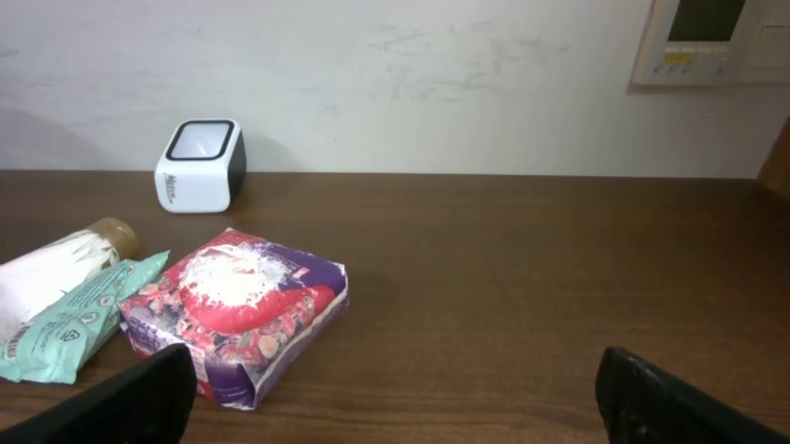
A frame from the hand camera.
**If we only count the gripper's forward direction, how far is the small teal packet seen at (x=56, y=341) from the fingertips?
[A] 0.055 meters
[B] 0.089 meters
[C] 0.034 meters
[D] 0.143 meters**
[D]

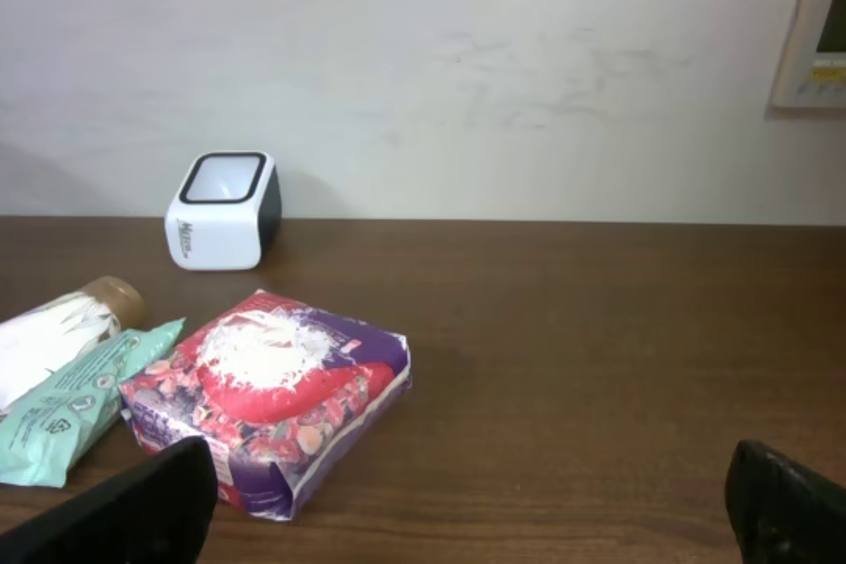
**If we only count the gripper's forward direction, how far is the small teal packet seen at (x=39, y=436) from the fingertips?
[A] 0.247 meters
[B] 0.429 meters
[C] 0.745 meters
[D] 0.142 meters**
[D]

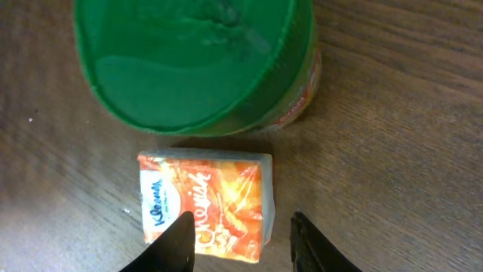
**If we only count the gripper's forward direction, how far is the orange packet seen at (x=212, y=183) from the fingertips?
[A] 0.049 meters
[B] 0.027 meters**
[B]

